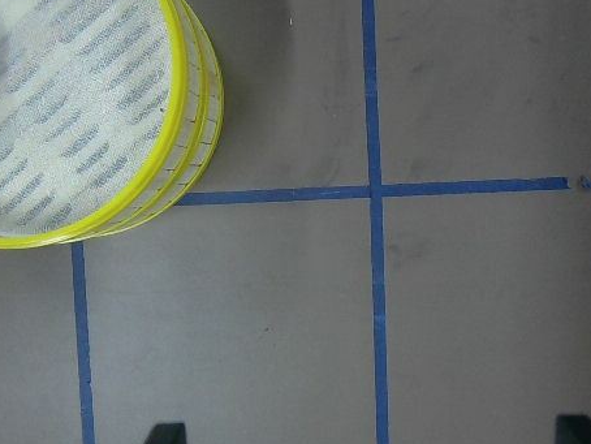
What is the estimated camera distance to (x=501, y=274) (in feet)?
1.573

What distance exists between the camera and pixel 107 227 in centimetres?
40.8

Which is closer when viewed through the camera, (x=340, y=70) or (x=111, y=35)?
(x=111, y=35)

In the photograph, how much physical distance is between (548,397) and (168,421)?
31.7 centimetres

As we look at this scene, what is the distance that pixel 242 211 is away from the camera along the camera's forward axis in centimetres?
48.8

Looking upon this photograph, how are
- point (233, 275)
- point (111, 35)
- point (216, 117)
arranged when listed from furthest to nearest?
point (233, 275), point (216, 117), point (111, 35)

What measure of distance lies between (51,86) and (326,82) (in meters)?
0.200

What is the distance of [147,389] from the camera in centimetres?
50.7

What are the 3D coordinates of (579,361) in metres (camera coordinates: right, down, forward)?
(0.232, 0.114, 0.482)

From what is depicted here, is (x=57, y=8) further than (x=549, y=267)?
No

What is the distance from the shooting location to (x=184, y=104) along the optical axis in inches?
14.49

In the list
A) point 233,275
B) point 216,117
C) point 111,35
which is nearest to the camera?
point 111,35

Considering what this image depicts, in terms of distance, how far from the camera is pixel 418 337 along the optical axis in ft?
1.603

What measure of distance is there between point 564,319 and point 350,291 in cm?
17.5

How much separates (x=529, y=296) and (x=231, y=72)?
300 mm

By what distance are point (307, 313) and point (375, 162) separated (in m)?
0.134

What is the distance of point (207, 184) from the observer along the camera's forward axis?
48.8 centimetres

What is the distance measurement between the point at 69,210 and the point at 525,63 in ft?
1.165

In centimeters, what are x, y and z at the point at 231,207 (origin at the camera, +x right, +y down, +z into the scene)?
(-5.2, -1.2, 48.9)

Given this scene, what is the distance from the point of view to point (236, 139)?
1.586 feet

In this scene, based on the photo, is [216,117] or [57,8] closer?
[57,8]

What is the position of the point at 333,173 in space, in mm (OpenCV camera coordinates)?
(31, -39, 481)

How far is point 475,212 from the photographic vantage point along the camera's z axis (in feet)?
1.563
